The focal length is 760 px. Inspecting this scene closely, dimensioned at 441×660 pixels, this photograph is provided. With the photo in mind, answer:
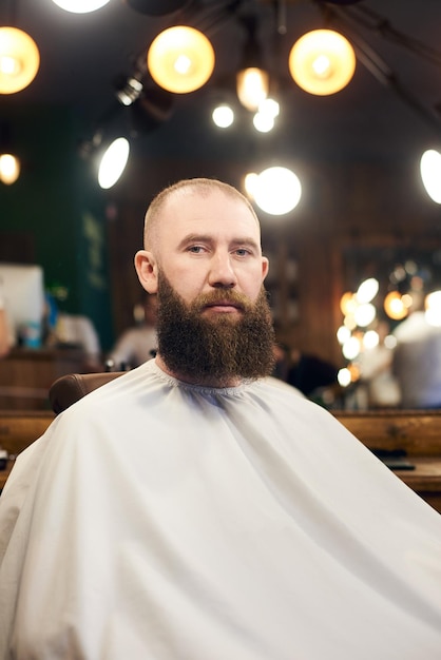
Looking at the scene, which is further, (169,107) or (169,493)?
(169,107)

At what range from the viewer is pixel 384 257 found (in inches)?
387

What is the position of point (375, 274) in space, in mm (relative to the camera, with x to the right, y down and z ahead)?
(1901, -681, 9383)

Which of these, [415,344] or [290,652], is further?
[415,344]

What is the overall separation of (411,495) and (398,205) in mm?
6913

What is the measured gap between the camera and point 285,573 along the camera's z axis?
4.43 ft

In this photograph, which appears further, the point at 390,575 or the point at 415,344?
the point at 415,344

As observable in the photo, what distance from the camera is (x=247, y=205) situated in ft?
5.50

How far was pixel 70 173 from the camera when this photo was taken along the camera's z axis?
688 cm

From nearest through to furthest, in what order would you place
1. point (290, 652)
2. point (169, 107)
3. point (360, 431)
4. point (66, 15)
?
point (290, 652) → point (360, 431) → point (169, 107) → point (66, 15)

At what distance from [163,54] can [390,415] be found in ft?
5.70

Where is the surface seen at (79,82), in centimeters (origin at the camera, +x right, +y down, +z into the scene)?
(-115, -202, 623)

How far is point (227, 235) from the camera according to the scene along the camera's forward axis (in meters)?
1.58

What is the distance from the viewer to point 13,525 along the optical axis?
1470 millimetres

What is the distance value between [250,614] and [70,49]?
5102mm

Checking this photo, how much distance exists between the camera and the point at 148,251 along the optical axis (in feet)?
5.59

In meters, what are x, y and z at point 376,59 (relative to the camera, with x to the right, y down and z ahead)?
(0.74, -1.28, 3.62)

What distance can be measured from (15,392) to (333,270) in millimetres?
4032

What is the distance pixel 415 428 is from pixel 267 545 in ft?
3.96

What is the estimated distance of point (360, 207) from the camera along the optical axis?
8.12 metres

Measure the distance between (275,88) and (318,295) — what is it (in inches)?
176

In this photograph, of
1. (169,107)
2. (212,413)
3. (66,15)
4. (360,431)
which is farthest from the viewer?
(66,15)

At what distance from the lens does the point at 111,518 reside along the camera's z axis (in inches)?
52.3
